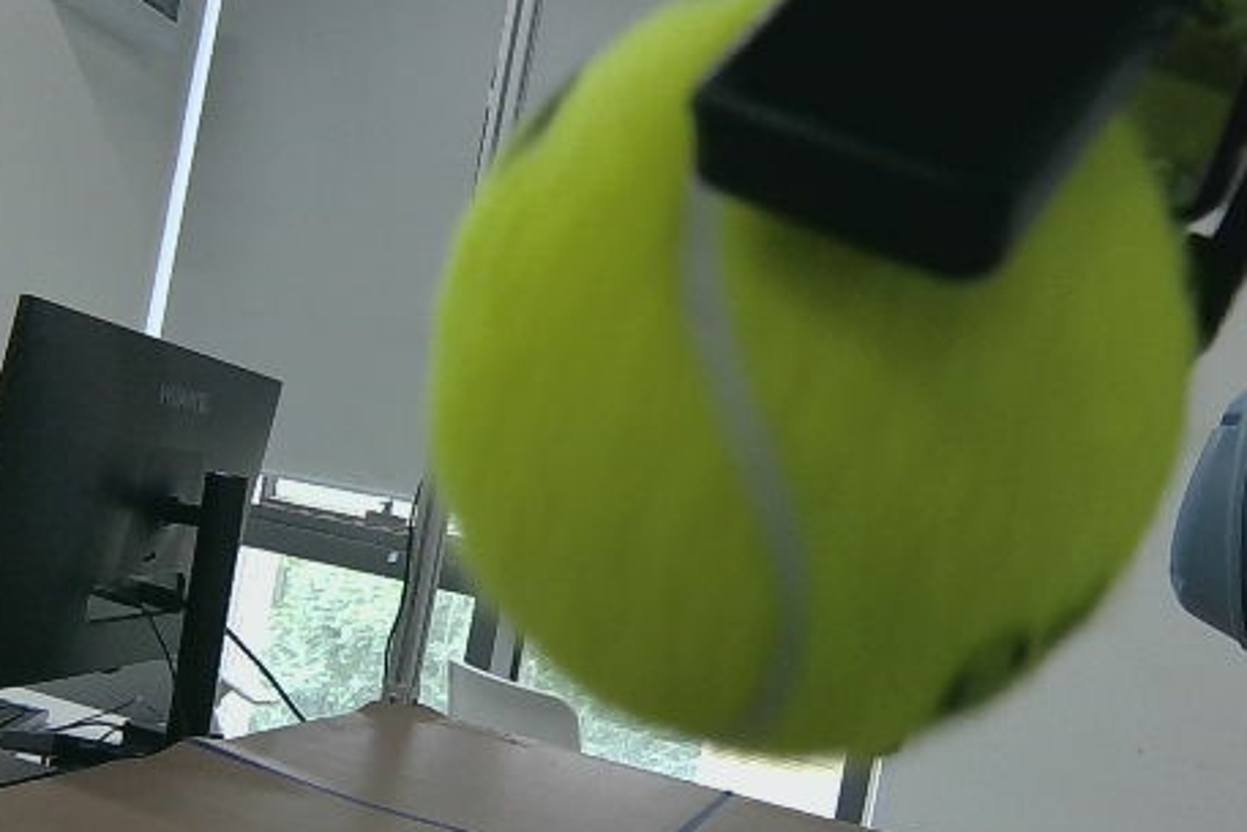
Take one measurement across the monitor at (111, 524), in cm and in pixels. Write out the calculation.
True size: about 31.3 cm
Opposite edges: (73, 674), (159, 338)
Size in pixels = sqrt((159 - 73)^2 + (674 - 338)^2) = 347 px
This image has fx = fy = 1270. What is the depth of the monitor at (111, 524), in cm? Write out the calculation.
Distance from the camera = focal length * true size / size in pixels = 1270 * 31.3 / 347 = 114.6 cm
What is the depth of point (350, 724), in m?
1.282
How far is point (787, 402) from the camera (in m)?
0.095
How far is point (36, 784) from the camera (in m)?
0.892
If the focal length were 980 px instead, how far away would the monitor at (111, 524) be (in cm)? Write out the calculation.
Distance from the camera = focal length * true size / size in pixels = 980 * 31.3 / 347 = 88.4 cm
